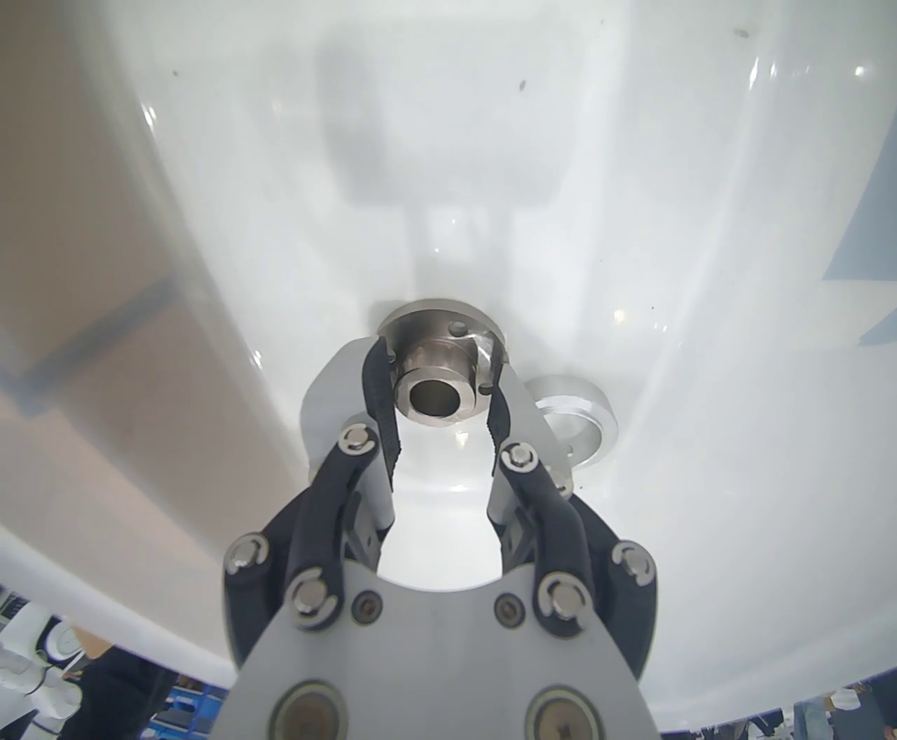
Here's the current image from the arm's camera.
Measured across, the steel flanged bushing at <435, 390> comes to 4.1 centimeters.
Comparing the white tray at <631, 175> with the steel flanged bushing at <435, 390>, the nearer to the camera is the white tray.
